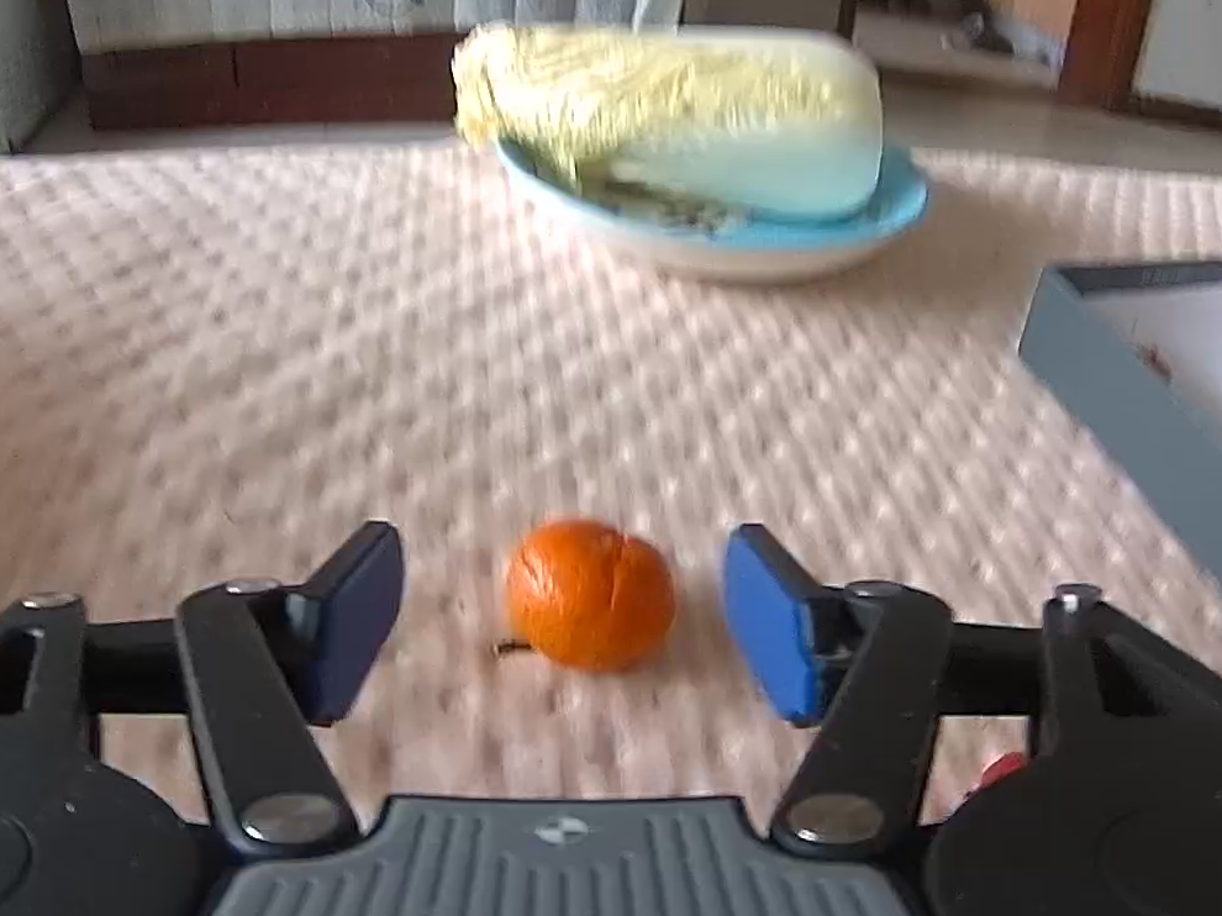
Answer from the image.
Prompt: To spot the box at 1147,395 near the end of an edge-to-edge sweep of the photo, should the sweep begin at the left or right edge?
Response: left

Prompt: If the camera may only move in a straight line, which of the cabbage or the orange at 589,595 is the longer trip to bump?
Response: the cabbage

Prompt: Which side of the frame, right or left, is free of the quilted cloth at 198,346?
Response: right

